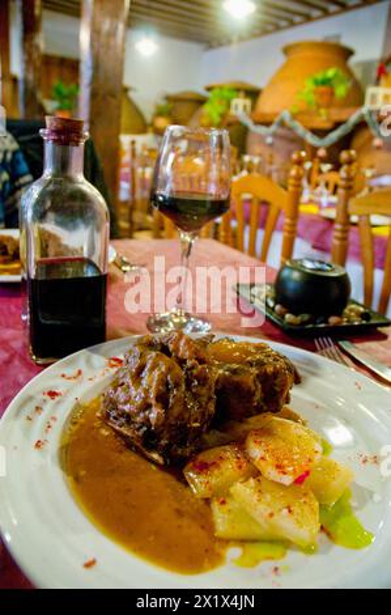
Could you tell me how far apart the surface at 153,377 and the wine glass seen at 188,202 really are in centimetres?
30.0 centimetres
What depth would a depth sensor at the camera report for the braised meat piece seen at 162,397 in centimetres?
54.6 centimetres
Determine whether the glass bottle is located at a distance greater than 140 centimetres from the camera.
no
Give the 3D distance separating the glass bottle seen at 63,247 and the braised meat piece seen at 162,397. I need it in centimetres.
23.5 centimetres
